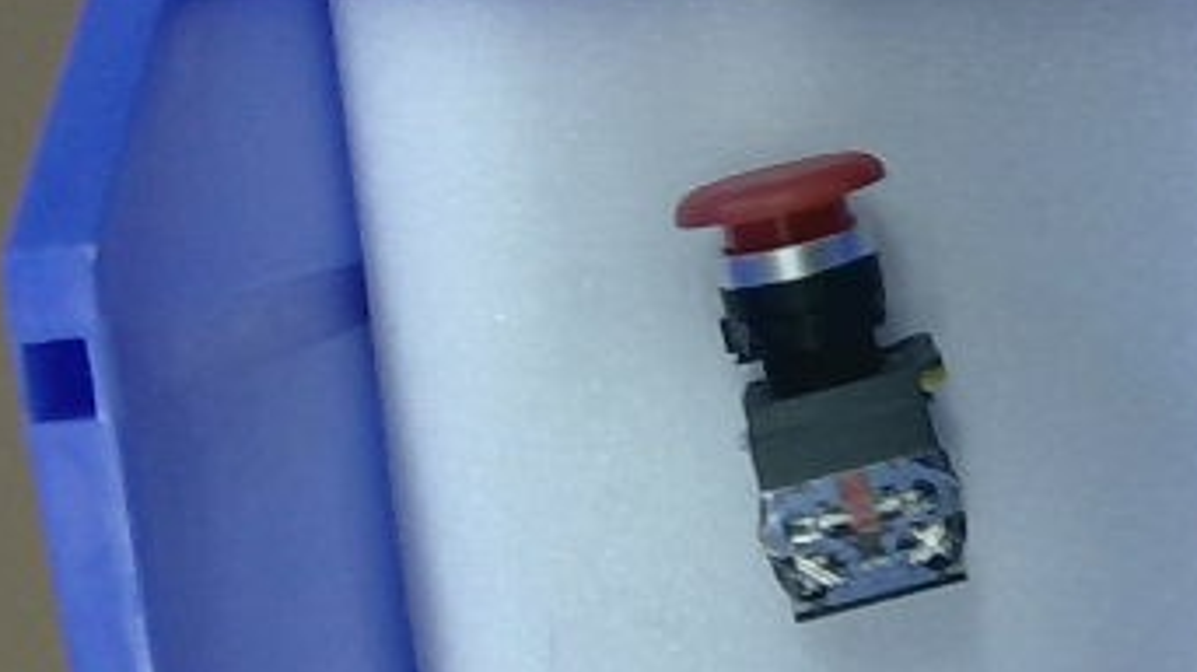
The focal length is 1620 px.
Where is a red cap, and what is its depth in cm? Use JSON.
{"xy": [775, 204], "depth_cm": 27.2}
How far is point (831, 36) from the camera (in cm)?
30.3
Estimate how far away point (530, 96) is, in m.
0.304
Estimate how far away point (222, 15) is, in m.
0.254
